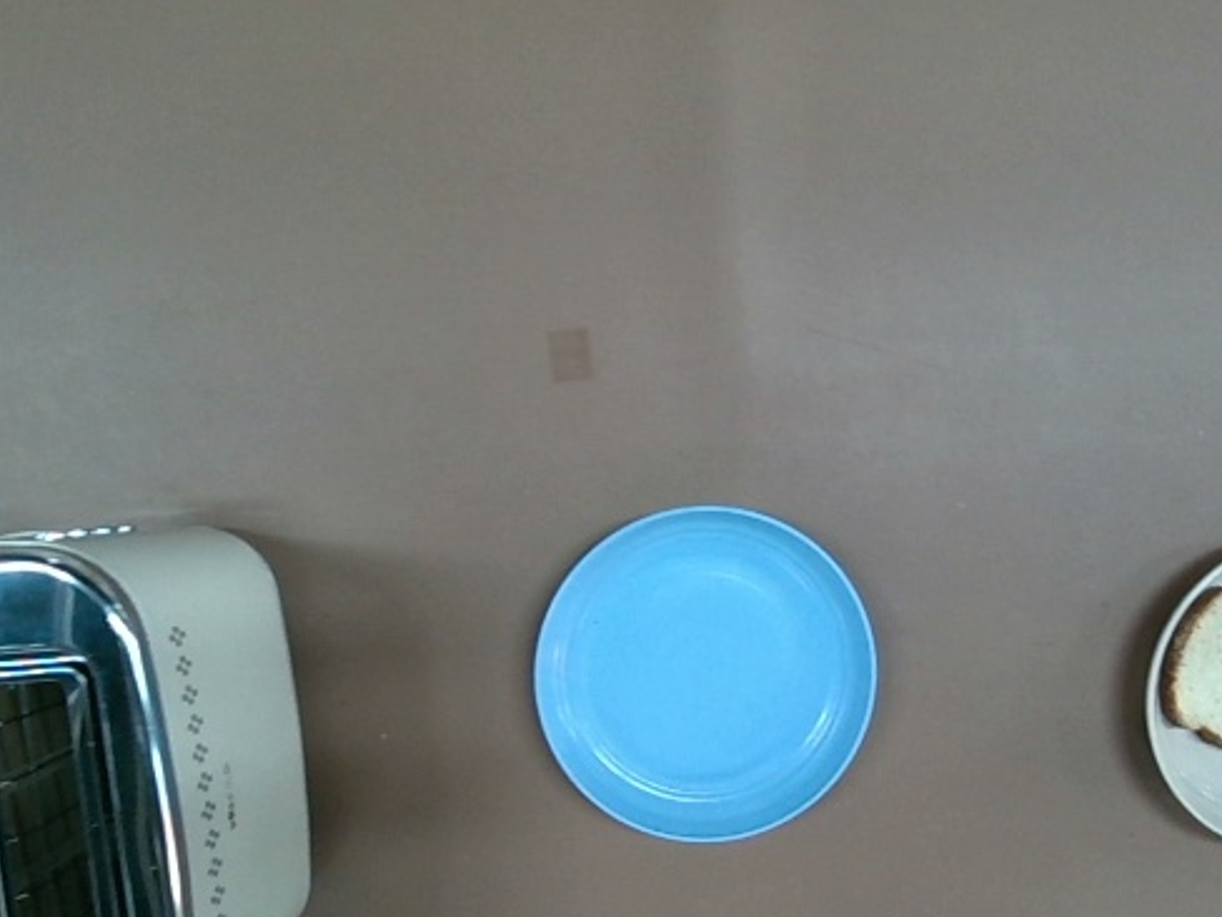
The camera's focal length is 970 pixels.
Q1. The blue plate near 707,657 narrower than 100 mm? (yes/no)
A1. no

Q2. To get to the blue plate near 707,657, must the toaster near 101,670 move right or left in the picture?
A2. right

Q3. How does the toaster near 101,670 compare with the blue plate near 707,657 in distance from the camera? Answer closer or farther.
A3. closer

